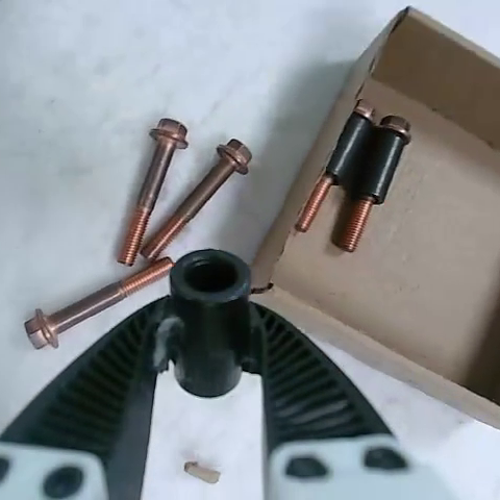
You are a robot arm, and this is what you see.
Prompt: Quick check: the black sleeve wider than 0.98 cm? (yes/no)
Response: Yes.

Prompt: Please estimate the real-world length of the black sleeve, taking its longest visible dimension.
Response: 4.1 cm.

Prompt: How far from the camera would you say the black sleeve is?
Response: 11.9 cm.

Prompt: What's the camera depth reading for the cardboard box?
Response: 26.6 cm.

